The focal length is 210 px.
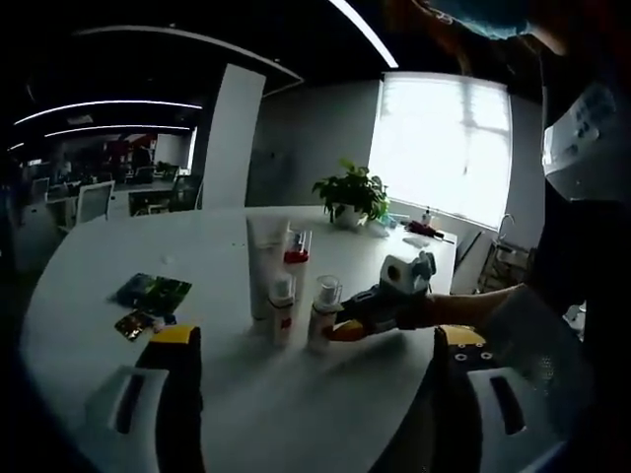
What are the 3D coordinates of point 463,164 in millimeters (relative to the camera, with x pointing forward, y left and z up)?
(1827, -1630, 814)

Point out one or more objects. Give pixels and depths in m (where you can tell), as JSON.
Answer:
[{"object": "potted plant", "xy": [353, 196], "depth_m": 1.029}, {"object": "counter", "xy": [89, 266]}, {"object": "tall white tube", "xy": [264, 266], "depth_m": 0.260}, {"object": "red collar", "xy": [294, 258], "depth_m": 0.293}, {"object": "small pump bottle", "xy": [321, 313], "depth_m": 0.256}]

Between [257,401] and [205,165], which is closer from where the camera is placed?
[257,401]

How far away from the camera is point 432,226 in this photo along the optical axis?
58.02 inches

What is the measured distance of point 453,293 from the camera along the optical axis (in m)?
2.015

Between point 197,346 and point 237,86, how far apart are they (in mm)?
3285

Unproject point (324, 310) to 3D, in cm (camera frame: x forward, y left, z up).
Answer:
(25.3, -0.7, -9.5)

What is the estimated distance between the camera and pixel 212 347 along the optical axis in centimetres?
23.7

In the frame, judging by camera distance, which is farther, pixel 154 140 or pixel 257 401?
pixel 154 140

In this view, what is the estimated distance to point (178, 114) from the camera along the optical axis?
3795 millimetres

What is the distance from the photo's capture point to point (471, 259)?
1851 millimetres

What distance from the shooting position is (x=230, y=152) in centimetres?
259.7

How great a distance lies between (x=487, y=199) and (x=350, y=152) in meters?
1.849

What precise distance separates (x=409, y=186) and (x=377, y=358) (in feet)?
7.810

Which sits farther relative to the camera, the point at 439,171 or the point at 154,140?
the point at 154,140

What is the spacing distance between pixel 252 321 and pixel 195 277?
0.194 m

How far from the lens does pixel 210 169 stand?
8.028ft

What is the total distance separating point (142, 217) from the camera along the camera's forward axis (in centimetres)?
72.0
